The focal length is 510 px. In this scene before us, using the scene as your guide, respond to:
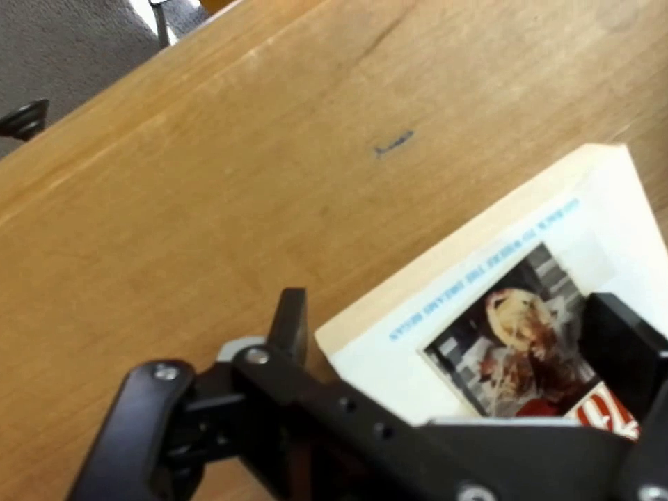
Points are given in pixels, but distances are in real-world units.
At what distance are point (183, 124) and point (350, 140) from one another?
5.4 cm

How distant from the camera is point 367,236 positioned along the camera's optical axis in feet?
0.599

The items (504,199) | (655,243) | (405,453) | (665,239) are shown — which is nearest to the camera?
(405,453)

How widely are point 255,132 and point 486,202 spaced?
0.289 feet

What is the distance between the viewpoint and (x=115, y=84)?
0.531ft

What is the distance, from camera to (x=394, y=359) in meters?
0.153

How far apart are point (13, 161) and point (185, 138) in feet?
0.172

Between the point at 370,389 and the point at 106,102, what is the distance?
12.0 cm

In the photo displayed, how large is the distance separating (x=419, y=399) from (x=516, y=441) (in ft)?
0.221

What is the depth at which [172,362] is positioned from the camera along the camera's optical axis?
111mm

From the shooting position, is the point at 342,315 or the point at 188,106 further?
the point at 342,315

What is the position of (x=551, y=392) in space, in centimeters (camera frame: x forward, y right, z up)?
(16.3, 7.0, -4.6)

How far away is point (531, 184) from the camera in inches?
7.18

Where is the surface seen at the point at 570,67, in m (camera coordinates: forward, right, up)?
(0.182, 0.085, 0.066)

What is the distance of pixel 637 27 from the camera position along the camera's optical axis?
0.602ft

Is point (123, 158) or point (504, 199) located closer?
point (123, 158)

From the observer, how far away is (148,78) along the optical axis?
160 mm

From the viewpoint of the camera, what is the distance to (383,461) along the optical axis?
0.253ft

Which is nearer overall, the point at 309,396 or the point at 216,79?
the point at 309,396

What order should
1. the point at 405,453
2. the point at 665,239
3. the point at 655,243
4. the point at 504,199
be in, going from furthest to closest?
the point at 665,239, the point at 504,199, the point at 655,243, the point at 405,453

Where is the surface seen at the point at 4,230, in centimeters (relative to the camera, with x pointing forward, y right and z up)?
(15.7, -9.9, 0.6)

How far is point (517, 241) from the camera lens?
15.1 centimetres
